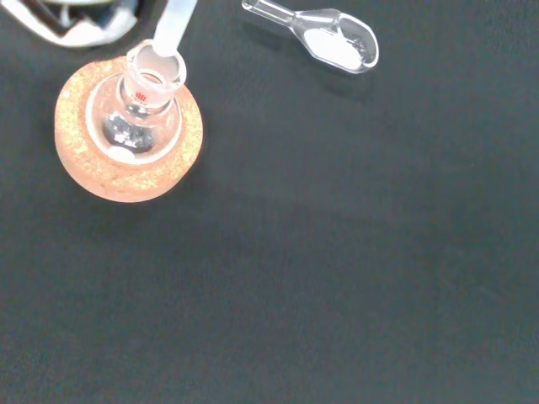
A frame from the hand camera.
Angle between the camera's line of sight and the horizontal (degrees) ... 63
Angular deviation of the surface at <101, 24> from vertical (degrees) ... 89
